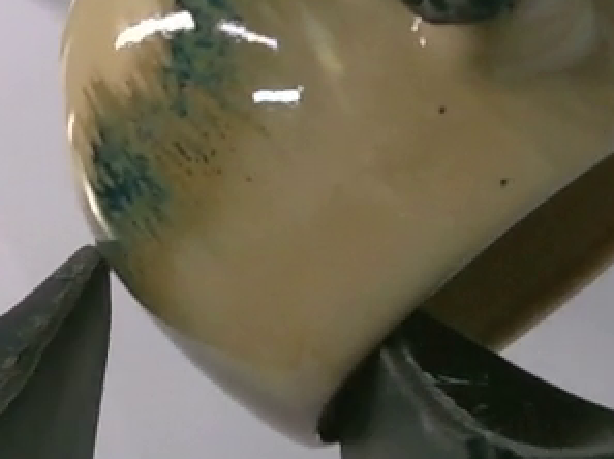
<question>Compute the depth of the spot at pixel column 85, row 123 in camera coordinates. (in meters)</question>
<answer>0.115 meters</answer>
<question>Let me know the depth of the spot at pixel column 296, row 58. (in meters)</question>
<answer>0.096 meters</answer>
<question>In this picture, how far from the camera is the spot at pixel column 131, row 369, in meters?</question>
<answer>0.625 meters</answer>
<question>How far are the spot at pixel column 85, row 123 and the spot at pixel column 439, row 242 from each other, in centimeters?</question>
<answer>5.4 centimeters</answer>
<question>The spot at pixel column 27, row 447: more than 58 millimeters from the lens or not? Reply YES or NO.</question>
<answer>YES</answer>
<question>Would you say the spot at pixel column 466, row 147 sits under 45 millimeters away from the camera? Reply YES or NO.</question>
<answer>NO</answer>
